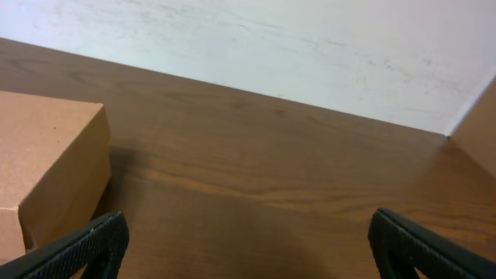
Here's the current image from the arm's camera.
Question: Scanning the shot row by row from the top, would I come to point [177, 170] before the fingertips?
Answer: Yes.

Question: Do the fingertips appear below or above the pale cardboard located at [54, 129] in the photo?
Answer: Below.

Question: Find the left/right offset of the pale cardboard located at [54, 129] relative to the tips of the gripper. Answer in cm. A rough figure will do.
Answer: Left by 15cm.

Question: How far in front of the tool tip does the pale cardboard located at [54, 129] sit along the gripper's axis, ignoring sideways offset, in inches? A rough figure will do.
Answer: 4in.

